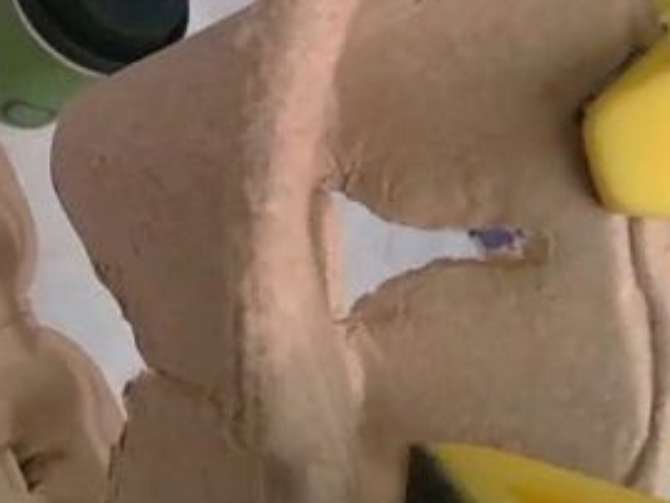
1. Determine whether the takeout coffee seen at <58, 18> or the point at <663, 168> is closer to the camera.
The point at <663, 168>.
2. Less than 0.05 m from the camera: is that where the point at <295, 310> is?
Nope.
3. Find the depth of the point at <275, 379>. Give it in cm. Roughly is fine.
11 cm.
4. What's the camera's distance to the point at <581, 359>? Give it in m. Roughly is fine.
0.15 m.
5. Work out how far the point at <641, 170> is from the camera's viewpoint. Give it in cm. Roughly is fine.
14 cm.
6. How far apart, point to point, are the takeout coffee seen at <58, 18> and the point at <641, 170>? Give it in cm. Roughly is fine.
31 cm.
